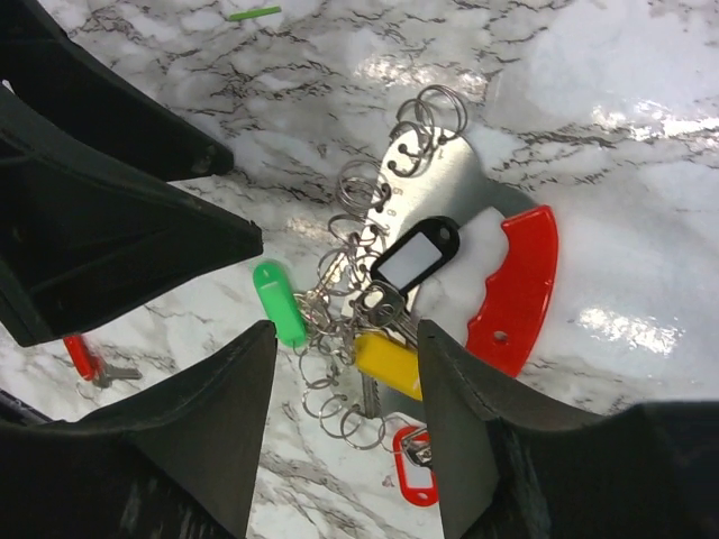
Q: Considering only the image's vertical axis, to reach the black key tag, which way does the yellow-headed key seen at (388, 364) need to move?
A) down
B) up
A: B
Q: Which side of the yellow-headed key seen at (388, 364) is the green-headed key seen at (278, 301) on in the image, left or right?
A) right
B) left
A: B
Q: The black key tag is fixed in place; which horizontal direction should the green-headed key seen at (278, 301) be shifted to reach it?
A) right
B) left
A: A
